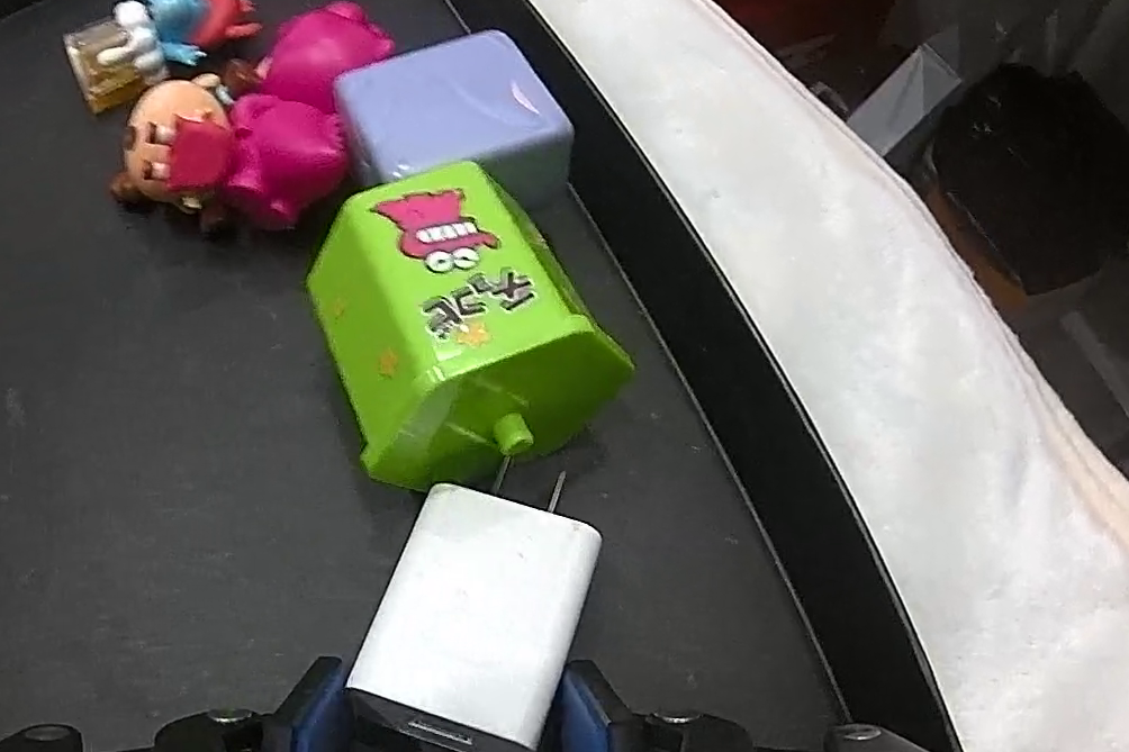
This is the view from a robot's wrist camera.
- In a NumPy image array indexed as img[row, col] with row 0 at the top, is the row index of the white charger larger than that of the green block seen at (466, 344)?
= yes
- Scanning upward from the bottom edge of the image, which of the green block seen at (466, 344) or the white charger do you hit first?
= the white charger
